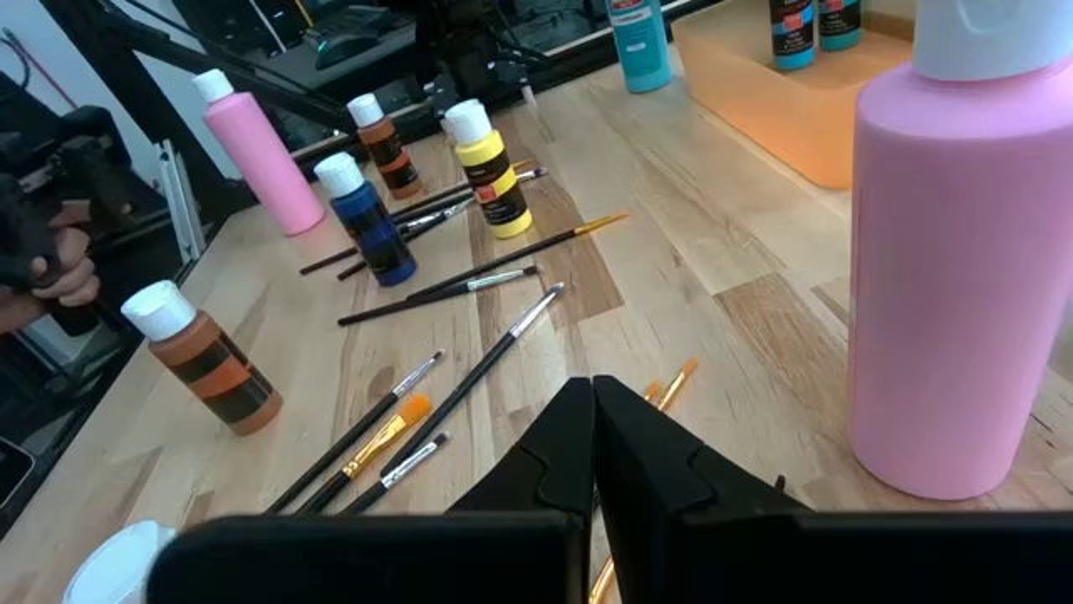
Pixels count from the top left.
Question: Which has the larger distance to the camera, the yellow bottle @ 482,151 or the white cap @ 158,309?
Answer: yellow bottle

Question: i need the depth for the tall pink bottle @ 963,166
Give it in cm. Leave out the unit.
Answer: 11.6

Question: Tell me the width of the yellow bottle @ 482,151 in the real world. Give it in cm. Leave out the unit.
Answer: 3.2

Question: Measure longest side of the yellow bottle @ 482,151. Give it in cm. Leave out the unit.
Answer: 10.0

